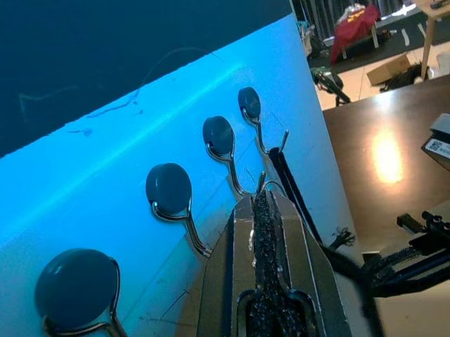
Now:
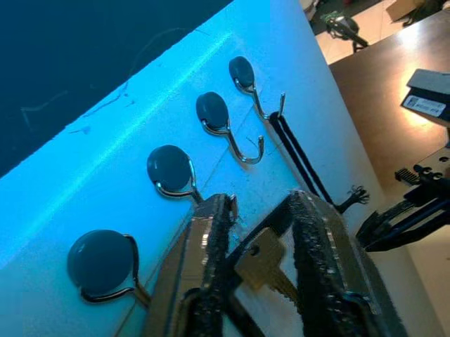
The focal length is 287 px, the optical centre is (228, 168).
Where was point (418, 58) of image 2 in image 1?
[395, 121]
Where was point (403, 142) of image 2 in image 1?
[378, 195]
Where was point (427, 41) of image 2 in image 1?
[402, 107]
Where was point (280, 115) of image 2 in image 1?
[280, 151]
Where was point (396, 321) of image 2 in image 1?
on the gripper
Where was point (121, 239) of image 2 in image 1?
moved
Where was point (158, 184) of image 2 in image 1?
moved
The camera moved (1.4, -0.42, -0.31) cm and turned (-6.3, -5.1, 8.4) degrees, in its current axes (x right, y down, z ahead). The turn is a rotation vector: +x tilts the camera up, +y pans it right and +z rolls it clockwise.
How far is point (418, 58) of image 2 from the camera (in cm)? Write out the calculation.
Same point in image 1: (395, 121)
Lens distortion: small
Corrected for the turn = (395, 121) rotated by (6.3, 5.1, -8.4) degrees = (425, 56)
Shift in x = 425 − 418 = 7 px, too small to triangulate
Depth by eye ≈ 62.2 cm
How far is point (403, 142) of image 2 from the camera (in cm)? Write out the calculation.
Same point in image 1: (378, 195)
Lens distortion: small
Corrected for the turn = (378, 195) rotated by (6.3, 5.1, -8.4) degrees = (412, 139)
Shift in x = 412 − 403 = 9 px, too small to triangulate
Depth by eye ≈ 45.7 cm
